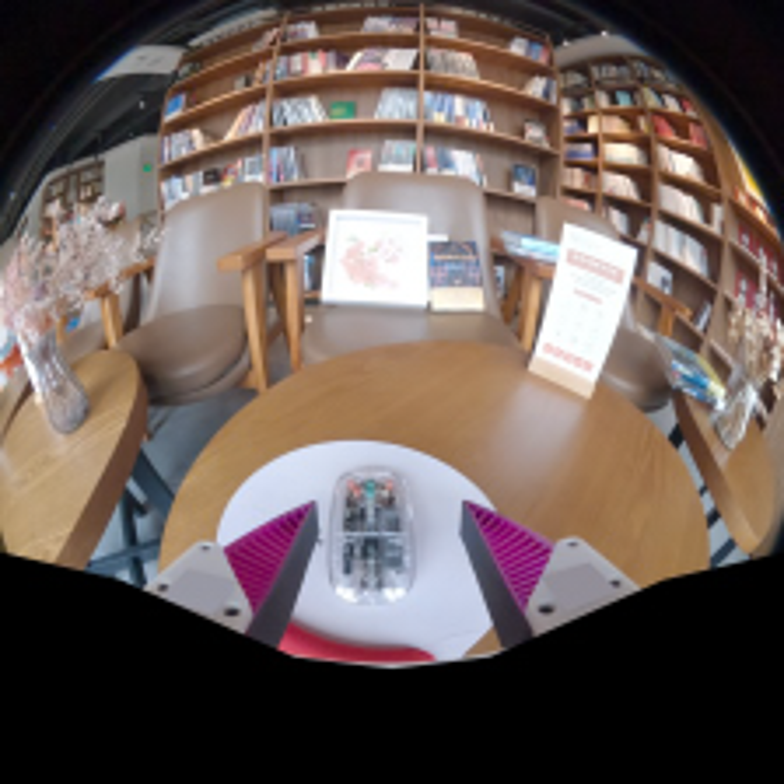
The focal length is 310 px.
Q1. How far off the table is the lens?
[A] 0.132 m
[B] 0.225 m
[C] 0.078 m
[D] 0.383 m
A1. [B] 0.225 m

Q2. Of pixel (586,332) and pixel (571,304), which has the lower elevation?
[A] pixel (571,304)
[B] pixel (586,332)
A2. [B] pixel (586,332)

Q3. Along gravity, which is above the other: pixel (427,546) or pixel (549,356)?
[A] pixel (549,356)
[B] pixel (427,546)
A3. [A] pixel (549,356)

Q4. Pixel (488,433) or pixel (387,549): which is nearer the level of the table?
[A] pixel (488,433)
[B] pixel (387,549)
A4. [A] pixel (488,433)

